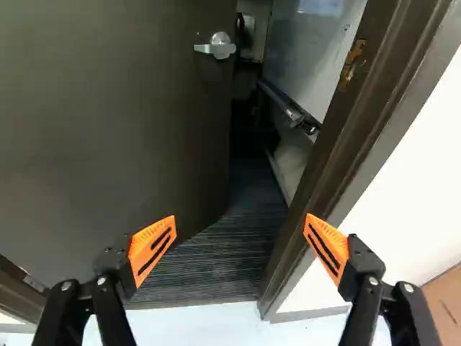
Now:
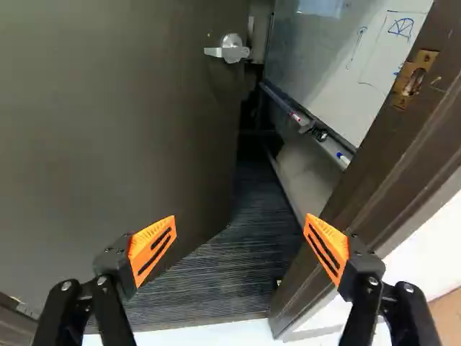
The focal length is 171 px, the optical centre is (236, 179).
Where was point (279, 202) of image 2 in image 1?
[274, 196]
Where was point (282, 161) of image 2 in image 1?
[278, 157]
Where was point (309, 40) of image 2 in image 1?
[302, 38]
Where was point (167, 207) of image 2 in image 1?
[163, 194]
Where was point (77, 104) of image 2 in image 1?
[81, 94]
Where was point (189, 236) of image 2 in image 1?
[185, 225]
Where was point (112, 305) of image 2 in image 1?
on the gripper
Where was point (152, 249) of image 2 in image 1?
on the gripper
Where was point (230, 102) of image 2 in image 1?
[221, 96]
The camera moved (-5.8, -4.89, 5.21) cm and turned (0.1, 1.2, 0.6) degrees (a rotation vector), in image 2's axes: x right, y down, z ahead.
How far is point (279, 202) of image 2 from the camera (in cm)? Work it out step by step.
Same point in image 1: (274, 196)
Lens distortion: small
With the camera's turn undone = (274, 196) rotated by (-0.1, -1.2, -0.6) degrees = (270, 196)
Shift in x = 270 − 279 = -9 px, too small to triangulate
Depth by eye ≈ 142.9 cm
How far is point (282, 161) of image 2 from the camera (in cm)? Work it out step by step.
Same point in image 1: (278, 157)
Lens distortion: small
With the camera's turn undone = (278, 157) rotated by (-0.1, -1.2, -0.6) degrees = (274, 157)
Shift in x = 274 − 282 = -8 px, too small to triangulate
Depth by eye ≈ 172.3 cm
